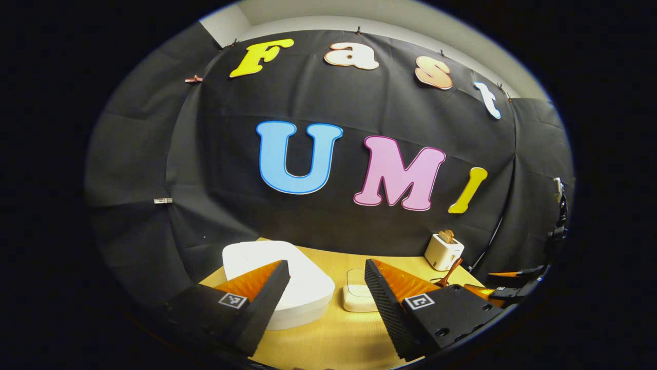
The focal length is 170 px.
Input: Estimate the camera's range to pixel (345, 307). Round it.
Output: The camera is 36 cm from pixel (345, 307).
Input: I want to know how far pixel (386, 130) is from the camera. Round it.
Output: Somewhere near 54 cm.
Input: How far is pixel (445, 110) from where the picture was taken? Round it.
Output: That's 48 cm.
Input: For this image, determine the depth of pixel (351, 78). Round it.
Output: Its depth is about 49 cm.
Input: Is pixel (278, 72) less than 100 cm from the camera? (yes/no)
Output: yes
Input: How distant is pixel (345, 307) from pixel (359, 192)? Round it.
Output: Around 46 cm.
